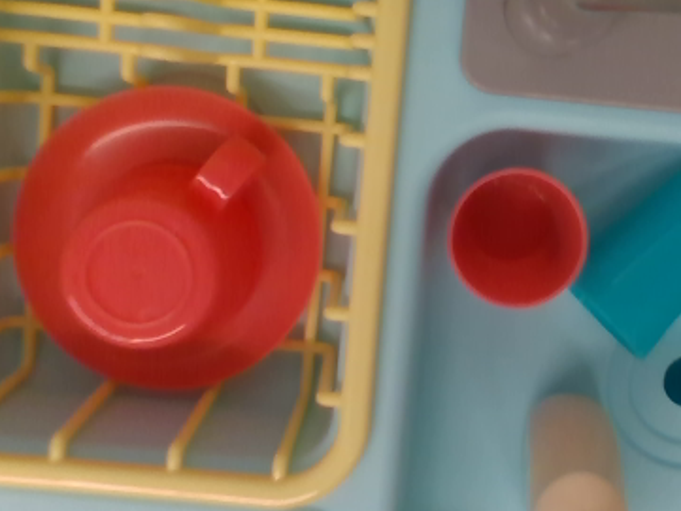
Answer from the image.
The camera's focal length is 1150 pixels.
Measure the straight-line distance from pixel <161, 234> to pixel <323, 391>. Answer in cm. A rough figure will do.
Roughly 7cm
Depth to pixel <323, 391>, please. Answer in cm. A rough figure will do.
Roughly 34cm
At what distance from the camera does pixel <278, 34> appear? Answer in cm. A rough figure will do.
Roughly 36cm
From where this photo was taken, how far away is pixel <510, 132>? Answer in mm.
Roughly 364mm
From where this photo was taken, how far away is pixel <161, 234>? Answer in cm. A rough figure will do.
Roughly 34cm
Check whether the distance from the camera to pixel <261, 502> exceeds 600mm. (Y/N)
N
